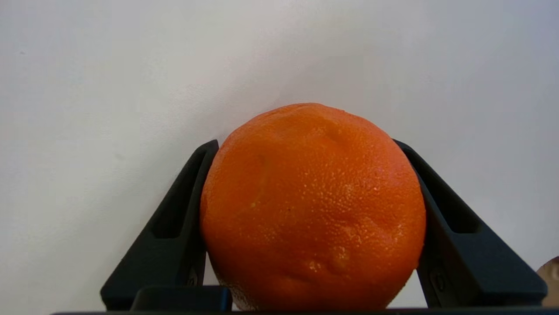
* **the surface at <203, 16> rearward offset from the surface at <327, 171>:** 6.3 cm
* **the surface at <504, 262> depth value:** 6.7 cm
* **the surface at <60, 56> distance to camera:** 11.8 cm
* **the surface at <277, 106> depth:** 14.6 cm
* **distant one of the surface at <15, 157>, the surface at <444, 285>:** the surface at <15, 157>
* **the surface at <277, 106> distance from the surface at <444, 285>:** 10.5 cm
